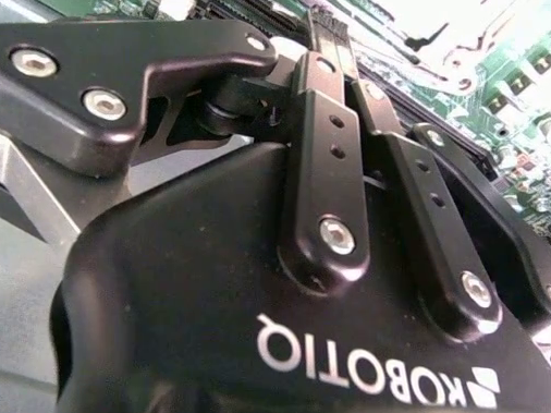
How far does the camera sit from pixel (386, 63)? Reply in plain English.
Around 0.153m.
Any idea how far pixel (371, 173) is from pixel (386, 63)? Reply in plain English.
My estimate is 0.057m.
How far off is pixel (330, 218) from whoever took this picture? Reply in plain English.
Roughly 0.081m.
